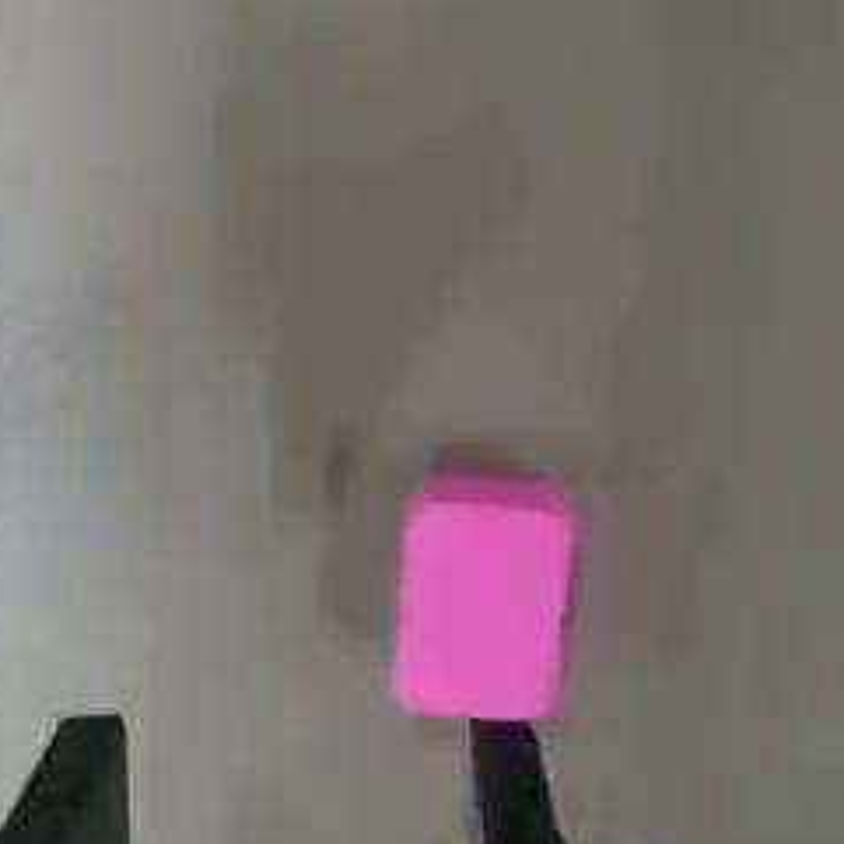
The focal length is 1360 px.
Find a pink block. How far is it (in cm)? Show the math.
Location: (488, 597)
Edge pixels: (397, 590), (569, 602)
Span in the image = sqrt((569 - 397)^2 + (602 - 590)^2) = 172 px
True span ≈ 2.4 cm
Depth = focal length * true span / span in the image = 1360 * 2.4 / 172 = 19.0 cm
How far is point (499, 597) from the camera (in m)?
0.191
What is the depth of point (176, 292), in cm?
19.4
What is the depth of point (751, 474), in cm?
19.6
